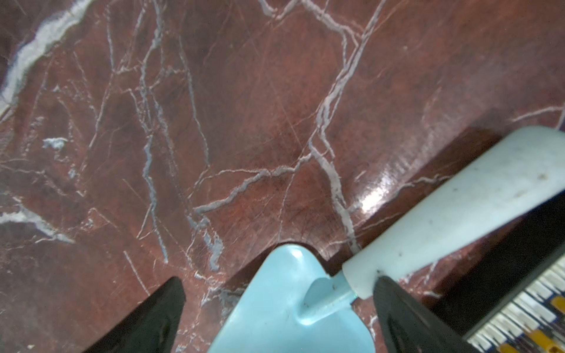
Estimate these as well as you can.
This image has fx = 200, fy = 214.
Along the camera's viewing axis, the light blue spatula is 0.12 m out.
